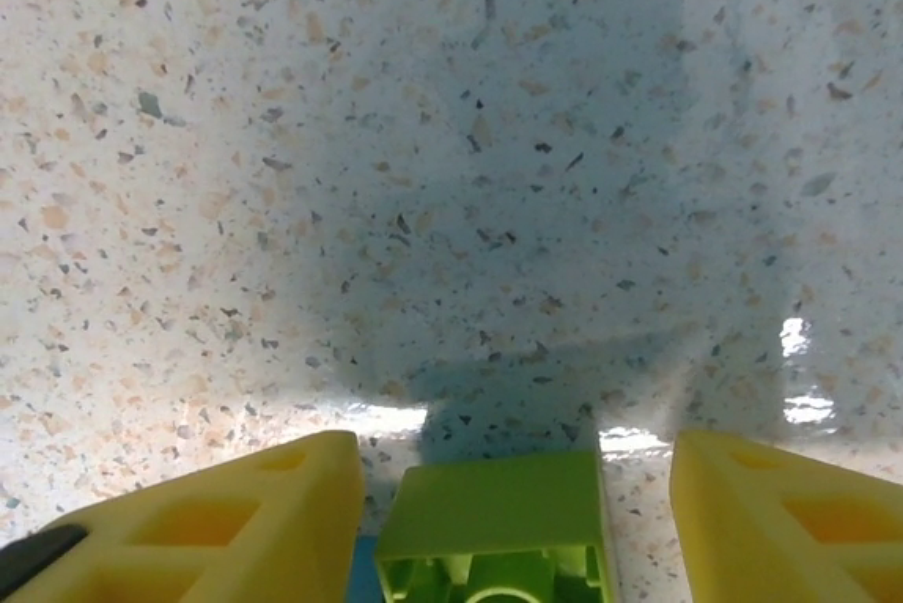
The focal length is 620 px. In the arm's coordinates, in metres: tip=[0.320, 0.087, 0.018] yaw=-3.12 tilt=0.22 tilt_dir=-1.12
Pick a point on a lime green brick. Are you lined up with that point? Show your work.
Lime green brick: at (494, 525)
Spot straight below the gripper: (514, 460)
Gap right in the picture ≈ -0.002 m
Gap up in the picture ≈ -0.004 m
Picture right, in the arm's axes = (cos(yaw), sin(yaw)) = (cos(-3.12), sin(-3.12)) = (-1.000, -0.022)
Picture up, in the arm's axes = (-sin(yaw), cos(yaw)) = (0.022, -1.000)
Move = gap right * picture right + gap up * picture up = -0.002 * (-1.000, -0.022) + (-0.004) * (0.022, -1.000) = (0.002, 0.004) m
Target = tip + move = (0.320, 0.087) + (0.002, 0.004) = (0.322, 0.091) m
Length of the move = sqrt(0.002^2 + 0.004^2) = 0.004 m
Lined up (within 0.02 m)? 0.004 < 0.02, so yes
